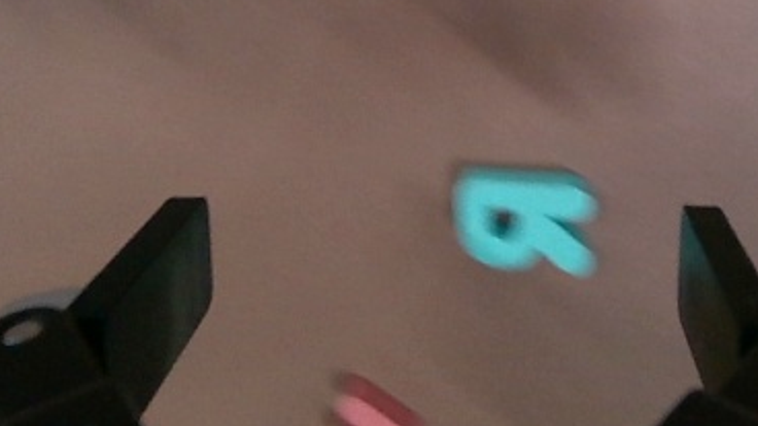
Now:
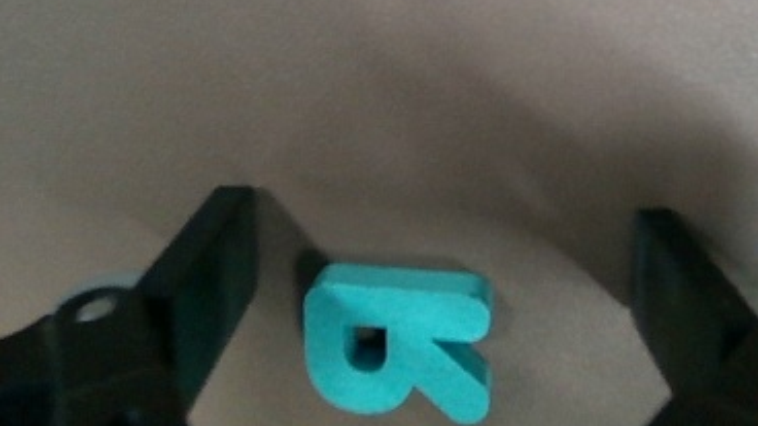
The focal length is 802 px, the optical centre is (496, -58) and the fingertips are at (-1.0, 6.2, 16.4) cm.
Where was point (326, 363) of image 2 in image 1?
[471, 233]
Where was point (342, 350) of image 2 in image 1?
[483, 225]
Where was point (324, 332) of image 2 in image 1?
[468, 212]
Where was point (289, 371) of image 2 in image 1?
[441, 240]
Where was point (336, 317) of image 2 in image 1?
[477, 202]
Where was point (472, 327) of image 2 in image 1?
[578, 210]
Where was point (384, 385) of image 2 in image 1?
[514, 248]
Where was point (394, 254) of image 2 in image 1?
[516, 160]
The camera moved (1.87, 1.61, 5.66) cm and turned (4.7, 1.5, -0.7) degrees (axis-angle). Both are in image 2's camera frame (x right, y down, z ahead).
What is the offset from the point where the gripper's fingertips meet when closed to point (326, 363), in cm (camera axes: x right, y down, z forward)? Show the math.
Same point in image 1: (471, 233)
Lens distortion: small
With the camera's turn undone = (471, 233) rotated by (-4.7, -1.5, 0.7) degrees = (445, 310)
Shift in x = 445 − 326 = 119 px
Pixels from centre = 445 − 496 = -51 px
Depth = (focal length × move right − pixels from centre × move ahead) ÷ shift = (802 × 1.87 − (-51) × 5.66) ÷ 119 = (1499.74 − (-288.66)) ÷ 119 = 1788.4 ÷ 119 = 15.0 cm
Right of the camera = (x − centre x) × depth ÷ focal length = (326 − 496) × 15.0 ÷ 802 = -3.2 cm
Down from the camera = (y − centre y) × depth ÷ focal length = (363 − (-58)) × 15.0 ÷ 802 = 7.9 cm
Offset = (right, down, depth) − fingertips = (-3.2, 7.9, 15.0) − (-1.0, 6.2, 16.4) = (-2.2, 1.7, -1.4) cm
If I closed now, would that point be between the fingertips? maybe
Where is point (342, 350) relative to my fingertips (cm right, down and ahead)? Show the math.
Same point in image 1: (483, 225)
Lens distortion: small
With the camera's turn undone = (483, 225) rotated by (-4.7, -1.5, 0.7) degrees = (457, 301)
Shift in x = 457 − 342 = 115 px
Pixels from centre = 457 − 496 = -39 px
Depth = (focal length × move right − pixels from centre × move ahead) ÷ shift = (802 × 1.87 − (-39) × 5.66) ÷ 115 = (1499.74 − (-220.74)) ÷ 115 = 1720.48 ÷ 115 = 15.0 cm
Right of the camera = (x − centre x) × depth ÷ focal length = (342 − 496) × 15.0 ÷ 802 = -2.9 cm
Down from the camera = (y − centre y) × depth ÷ focal length = (350 − (-58)) × 15.0 ÷ 802 = 7.6 cm
Offset = (right, down, depth) − fingertips = (-2.9, 7.6, 15.0) − (-1.0, 6.2, 16.4) = (-1.9, 1.4, -1.4) cm
If I closed now, would that point be between the fingertips? maybe
